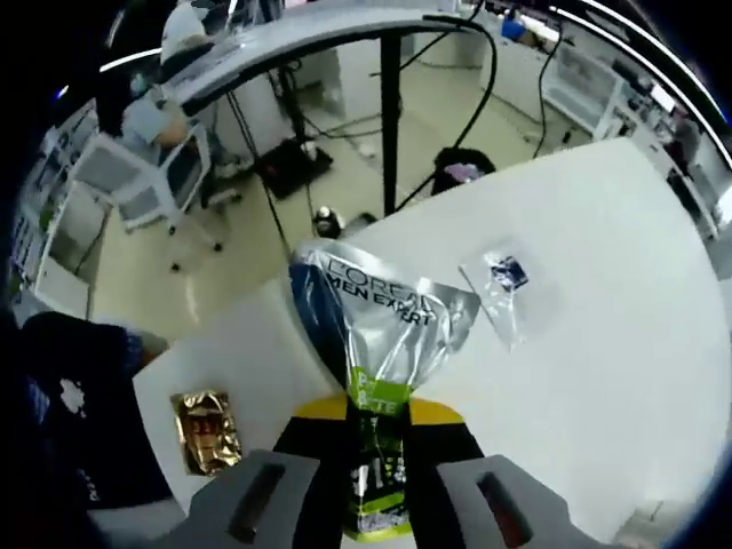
Query: Determine whether the spot at (233, 334) is located at a distance greater than 0.29 m from the camera.
Result: Nope
Query: Which has the larger distance to the camera, the spot at (420, 124) or the spot at (371, 167)?
Result: The spot at (420, 124)
Query: 0.1 m — is the spot at (518, 180) closer than that to the camera?
Result: Nope
Query: Let me know the depth of the spot at (531, 219).
Result: ~0.170 m
Query: Quick one: depth of the spot at (239, 397)?
Result: ~0.121 m
Query: Camera-to-spot at (297, 279) range?
Result: ~0.135 m
Query: Determine the distance from the spot at (531, 219) to the spot at (518, 180).
Result: ~0.049 m
